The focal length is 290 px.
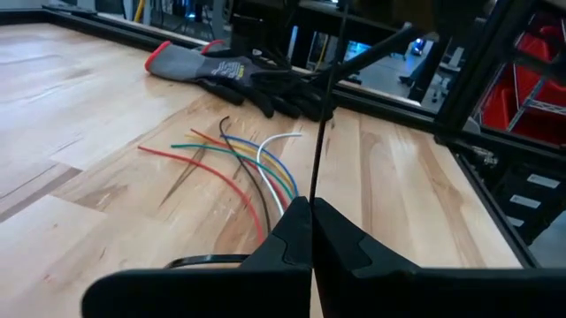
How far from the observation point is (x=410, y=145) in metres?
0.426

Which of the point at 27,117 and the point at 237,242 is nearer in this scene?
the point at 237,242

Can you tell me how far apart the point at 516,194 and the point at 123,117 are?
617 millimetres

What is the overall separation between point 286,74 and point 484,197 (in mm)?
301

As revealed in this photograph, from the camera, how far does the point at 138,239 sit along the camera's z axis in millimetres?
182

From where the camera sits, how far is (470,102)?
43.9 centimetres

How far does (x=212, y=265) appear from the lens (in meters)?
0.179

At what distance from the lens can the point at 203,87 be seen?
1.387ft

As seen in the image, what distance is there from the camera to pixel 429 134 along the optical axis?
0.483 m

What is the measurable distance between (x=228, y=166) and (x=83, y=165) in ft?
0.386

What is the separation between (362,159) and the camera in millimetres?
351

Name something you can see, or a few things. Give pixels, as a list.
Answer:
- thin dark plastic ziptie (321, 133)

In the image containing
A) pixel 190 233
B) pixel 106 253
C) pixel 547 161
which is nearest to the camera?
pixel 106 253

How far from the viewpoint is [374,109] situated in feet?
1.600

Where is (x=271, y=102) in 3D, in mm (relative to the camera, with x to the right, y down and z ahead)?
(-20, -84, 402)

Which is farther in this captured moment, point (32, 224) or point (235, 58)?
point (235, 58)

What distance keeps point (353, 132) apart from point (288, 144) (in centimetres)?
12.3

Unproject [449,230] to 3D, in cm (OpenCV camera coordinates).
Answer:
(15.4, 6.4, 26.7)
